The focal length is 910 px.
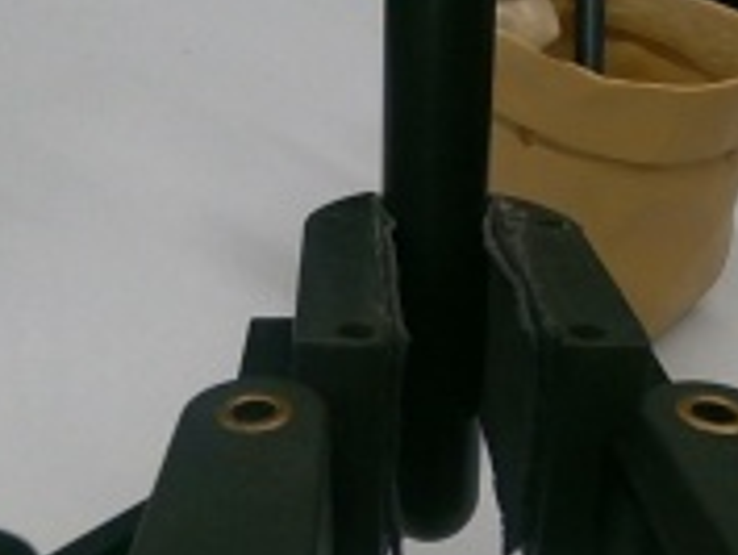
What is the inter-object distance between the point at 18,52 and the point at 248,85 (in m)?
0.103

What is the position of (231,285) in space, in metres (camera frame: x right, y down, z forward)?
(-0.039, 0.002, 0.255)

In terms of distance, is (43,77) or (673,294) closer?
(673,294)

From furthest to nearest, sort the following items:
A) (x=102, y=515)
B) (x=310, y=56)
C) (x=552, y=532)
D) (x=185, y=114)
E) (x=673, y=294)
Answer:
(x=310, y=56) → (x=185, y=114) → (x=673, y=294) → (x=102, y=515) → (x=552, y=532)

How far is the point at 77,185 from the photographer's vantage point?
0.295m

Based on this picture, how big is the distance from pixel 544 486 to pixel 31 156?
0.898ft

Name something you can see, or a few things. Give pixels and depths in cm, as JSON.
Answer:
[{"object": "pot", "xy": [644, 139], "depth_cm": 19.4}, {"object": "black brush", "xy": [439, 131], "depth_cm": 8.5}]

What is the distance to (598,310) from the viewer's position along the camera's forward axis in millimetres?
72

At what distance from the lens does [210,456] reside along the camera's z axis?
0.062m

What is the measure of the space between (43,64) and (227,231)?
149 millimetres

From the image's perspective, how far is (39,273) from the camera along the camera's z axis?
0.255 m

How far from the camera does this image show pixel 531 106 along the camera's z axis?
0.671 ft

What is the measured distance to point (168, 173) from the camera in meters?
0.305

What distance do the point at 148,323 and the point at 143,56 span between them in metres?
0.183

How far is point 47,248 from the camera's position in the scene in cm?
26.5

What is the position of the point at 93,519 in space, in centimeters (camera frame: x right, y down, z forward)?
(-5.7, 5.0, 18.8)

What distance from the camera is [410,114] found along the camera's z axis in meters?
0.086

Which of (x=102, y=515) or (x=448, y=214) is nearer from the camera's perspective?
(x=448, y=214)
